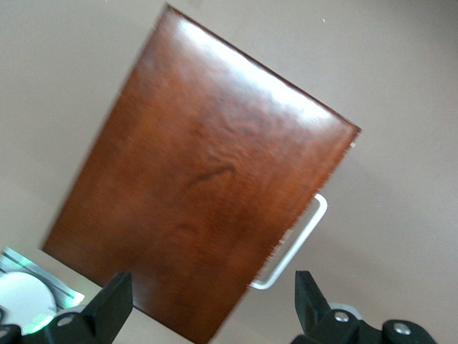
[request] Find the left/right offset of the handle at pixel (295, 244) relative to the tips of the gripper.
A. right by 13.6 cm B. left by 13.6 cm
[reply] A
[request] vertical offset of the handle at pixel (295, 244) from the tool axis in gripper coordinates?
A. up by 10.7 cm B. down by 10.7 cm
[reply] B
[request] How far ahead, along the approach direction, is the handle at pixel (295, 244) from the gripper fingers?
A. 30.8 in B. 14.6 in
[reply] B
